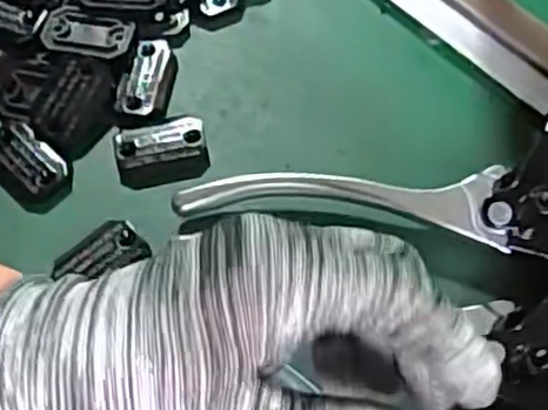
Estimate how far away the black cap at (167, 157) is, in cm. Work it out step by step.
Edges: (115, 162), (206, 143)
Physical size: about 4.3 cm
Size in pixels = sqrt((206 - 115)^2 + (162 - 143)^2) = 93 px
Focal length: about 780 px
Distance = focal length * physical size / size in pixels = 780 * 4.3 / 93 = 36.1 cm
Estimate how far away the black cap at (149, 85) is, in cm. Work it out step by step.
Edges: (157, 39), (137, 120)
Physical size: about 4.0 cm
Size in pixels = sqrt((157 - 137)^2 + (120 - 39)^2) = 83 px
Distance = focal length * physical size / size in pixels = 780 * 4.0 / 83 = 37.6 cm
